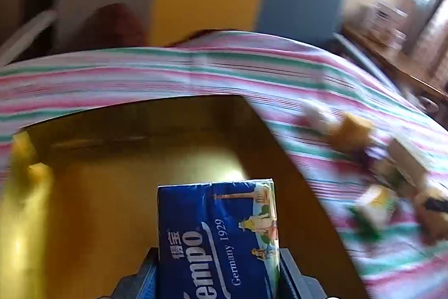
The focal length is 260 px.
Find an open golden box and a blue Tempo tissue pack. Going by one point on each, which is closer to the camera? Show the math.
Open golden box: at (89, 210), depth ≈ 23.1 cm
Blue Tempo tissue pack: at (220, 270), depth ≈ 10.0 cm
Comparison: 10.0 < 23.1
Answer: blue Tempo tissue pack
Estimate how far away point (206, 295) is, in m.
0.097
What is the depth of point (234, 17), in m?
0.801
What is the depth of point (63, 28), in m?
0.704
